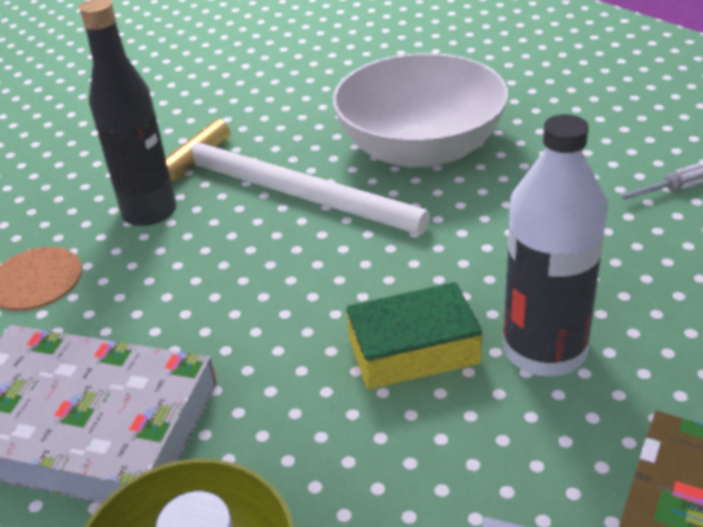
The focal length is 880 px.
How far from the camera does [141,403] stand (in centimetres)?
68.0

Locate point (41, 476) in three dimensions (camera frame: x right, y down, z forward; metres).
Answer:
(-0.231, 0.159, 0.653)

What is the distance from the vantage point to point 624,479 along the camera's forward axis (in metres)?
0.639

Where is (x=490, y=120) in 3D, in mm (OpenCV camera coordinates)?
(142, -146, 900)

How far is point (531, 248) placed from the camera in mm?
644

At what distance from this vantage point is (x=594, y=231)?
0.632 metres

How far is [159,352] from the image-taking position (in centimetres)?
72.2

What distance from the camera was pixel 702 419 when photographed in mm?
676

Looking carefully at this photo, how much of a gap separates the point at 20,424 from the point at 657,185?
0.630m

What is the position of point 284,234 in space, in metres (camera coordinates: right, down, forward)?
(-0.067, -0.029, 0.885)

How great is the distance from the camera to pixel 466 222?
0.880 metres

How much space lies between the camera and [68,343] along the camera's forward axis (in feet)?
2.417

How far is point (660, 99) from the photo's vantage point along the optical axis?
3.392ft
